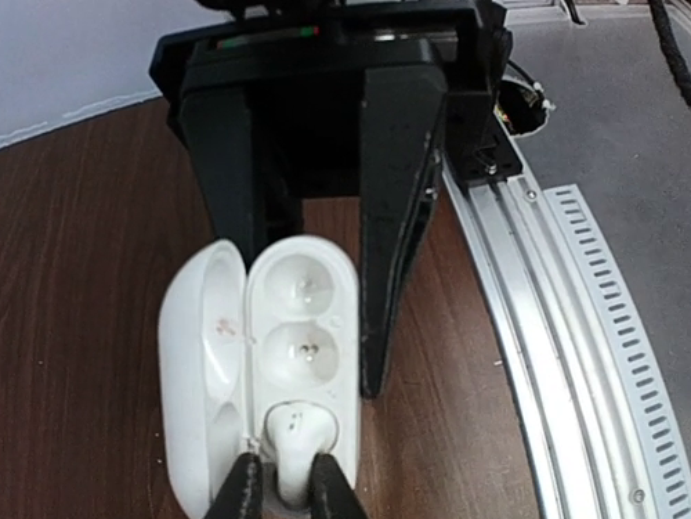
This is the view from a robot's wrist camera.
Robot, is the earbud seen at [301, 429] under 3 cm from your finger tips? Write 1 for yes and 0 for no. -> 1
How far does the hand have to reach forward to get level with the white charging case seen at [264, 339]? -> 1.6 cm
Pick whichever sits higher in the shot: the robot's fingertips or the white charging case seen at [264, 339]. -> the white charging case seen at [264, 339]
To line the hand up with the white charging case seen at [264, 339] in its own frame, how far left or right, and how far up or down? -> left: 0.5 cm; up: 2.6 cm
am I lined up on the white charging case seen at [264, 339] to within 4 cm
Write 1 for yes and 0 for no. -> 1
